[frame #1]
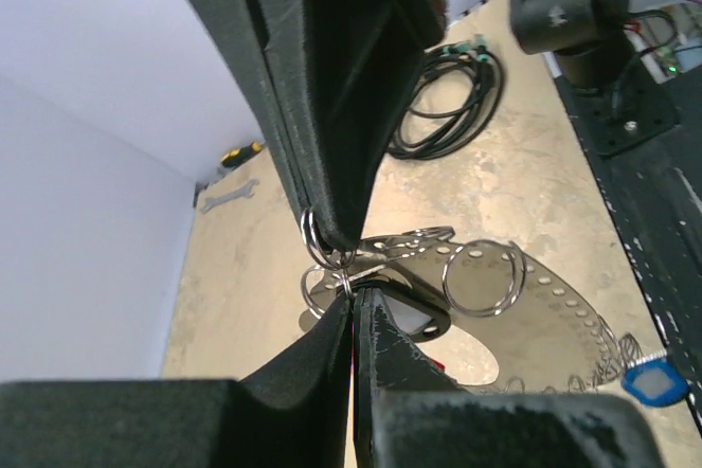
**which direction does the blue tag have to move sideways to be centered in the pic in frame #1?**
Left.

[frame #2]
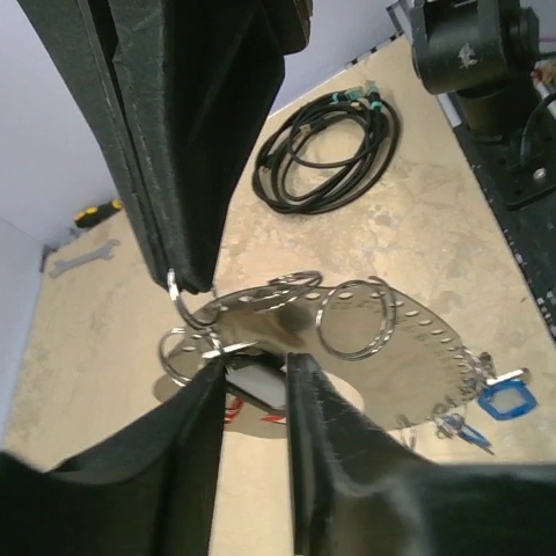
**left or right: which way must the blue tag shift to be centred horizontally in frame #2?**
Left.

